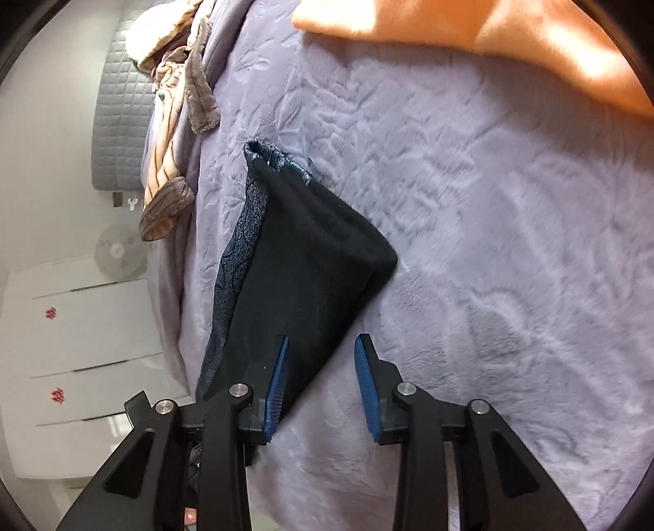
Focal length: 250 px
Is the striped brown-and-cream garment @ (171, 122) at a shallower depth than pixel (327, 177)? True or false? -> False
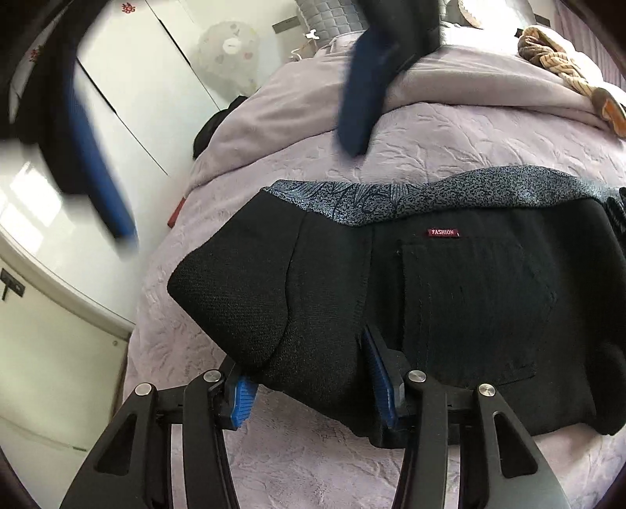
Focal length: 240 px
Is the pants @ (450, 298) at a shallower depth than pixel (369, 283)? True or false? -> True
